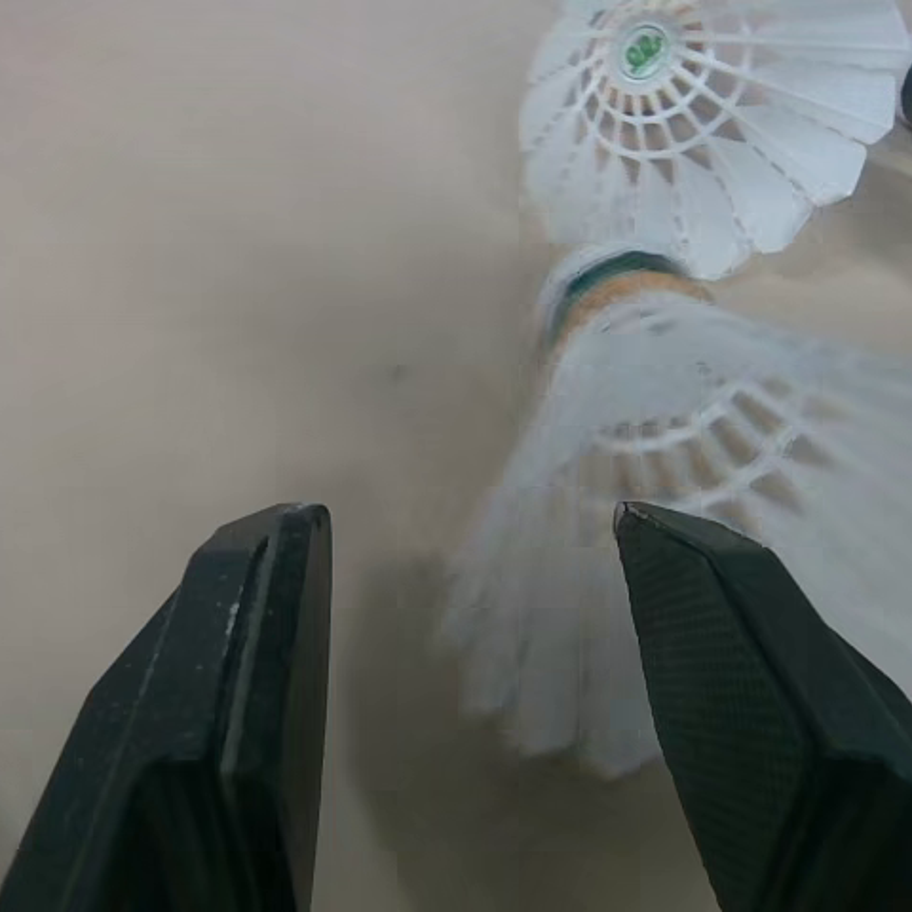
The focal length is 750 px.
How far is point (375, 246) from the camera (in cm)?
15.5
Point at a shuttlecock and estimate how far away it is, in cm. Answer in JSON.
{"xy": [690, 122], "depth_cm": 15.5}
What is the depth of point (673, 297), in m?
0.129
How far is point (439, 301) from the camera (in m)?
0.146
